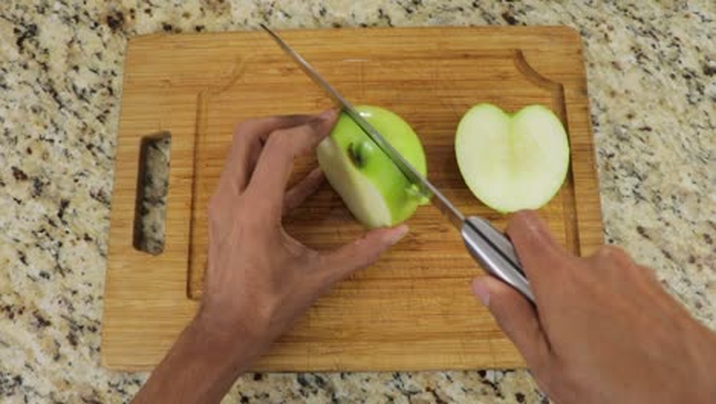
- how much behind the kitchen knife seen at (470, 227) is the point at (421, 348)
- 4.6 inches
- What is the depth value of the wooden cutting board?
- 28.4 inches
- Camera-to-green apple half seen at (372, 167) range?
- 27.2 inches
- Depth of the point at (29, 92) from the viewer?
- 30.4 inches
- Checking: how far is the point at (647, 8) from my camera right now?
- 31.2 inches
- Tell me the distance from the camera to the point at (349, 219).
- 28.8 inches
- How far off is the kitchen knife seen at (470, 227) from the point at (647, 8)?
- 12.2 inches
